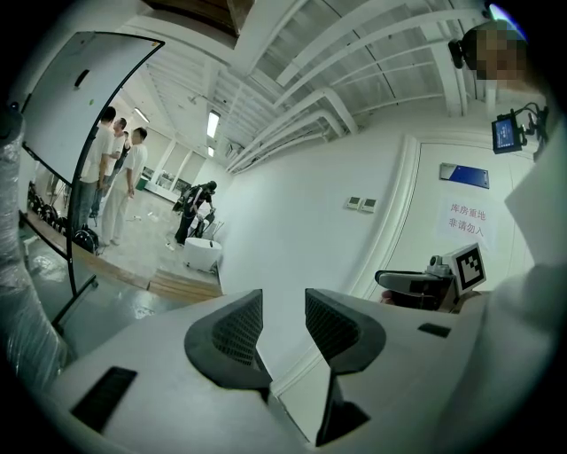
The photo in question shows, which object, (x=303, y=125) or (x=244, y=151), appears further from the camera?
(x=244, y=151)

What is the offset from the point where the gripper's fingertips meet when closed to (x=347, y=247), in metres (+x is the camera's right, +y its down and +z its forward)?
(0.381, 0.080, 0.643)

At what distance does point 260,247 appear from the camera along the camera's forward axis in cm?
151.0

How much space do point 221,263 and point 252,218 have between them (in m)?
1.111

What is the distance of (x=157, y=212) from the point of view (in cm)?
312.3

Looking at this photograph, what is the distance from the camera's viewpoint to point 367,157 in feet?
2.836

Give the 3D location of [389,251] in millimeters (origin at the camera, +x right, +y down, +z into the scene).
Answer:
(534, 129, 564)

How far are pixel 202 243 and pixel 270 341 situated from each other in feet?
6.489

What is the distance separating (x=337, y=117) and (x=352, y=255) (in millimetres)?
1278

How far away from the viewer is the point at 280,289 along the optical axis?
102.8 cm

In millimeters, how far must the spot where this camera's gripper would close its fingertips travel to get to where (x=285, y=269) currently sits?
1016

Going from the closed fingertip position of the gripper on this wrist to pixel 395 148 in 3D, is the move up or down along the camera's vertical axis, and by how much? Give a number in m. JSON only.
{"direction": "up", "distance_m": 0.589}

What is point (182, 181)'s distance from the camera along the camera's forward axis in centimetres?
418.0

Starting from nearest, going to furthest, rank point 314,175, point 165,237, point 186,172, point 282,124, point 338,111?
1. point 338,111
2. point 314,175
3. point 282,124
4. point 165,237
5. point 186,172

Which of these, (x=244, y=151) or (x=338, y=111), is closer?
(x=338, y=111)

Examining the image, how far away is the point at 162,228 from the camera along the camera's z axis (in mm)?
2615

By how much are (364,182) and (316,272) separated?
27.49 inches

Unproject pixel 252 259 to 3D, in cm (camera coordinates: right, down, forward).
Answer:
(-36.8, 40.6, 156.7)

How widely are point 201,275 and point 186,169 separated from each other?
4.147m

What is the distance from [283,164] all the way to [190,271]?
234.9 centimetres

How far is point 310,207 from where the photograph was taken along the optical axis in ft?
3.781

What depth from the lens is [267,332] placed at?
927 millimetres

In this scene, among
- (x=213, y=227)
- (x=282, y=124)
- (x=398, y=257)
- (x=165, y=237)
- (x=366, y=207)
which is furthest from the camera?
(x=213, y=227)

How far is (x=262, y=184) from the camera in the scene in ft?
7.561

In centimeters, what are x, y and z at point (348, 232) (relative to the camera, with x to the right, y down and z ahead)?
(41.0, 4.4, 78.7)

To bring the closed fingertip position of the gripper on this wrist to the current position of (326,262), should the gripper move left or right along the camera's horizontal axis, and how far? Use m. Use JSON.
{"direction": "right", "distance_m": 0.272}

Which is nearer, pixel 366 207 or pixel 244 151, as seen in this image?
pixel 366 207
